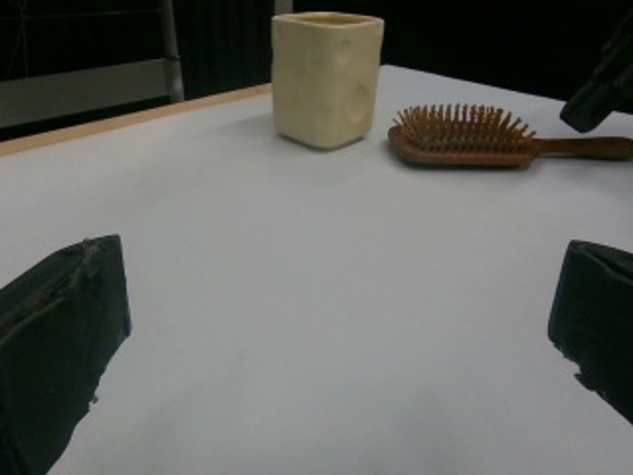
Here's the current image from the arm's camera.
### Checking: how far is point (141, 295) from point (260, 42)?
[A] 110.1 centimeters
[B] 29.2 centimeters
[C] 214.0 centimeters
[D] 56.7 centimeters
C

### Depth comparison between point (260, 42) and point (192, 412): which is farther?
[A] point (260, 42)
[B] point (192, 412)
A

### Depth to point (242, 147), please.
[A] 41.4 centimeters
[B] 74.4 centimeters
A

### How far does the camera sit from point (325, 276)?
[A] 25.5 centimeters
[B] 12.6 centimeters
A

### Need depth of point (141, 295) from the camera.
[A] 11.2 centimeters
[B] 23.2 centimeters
B

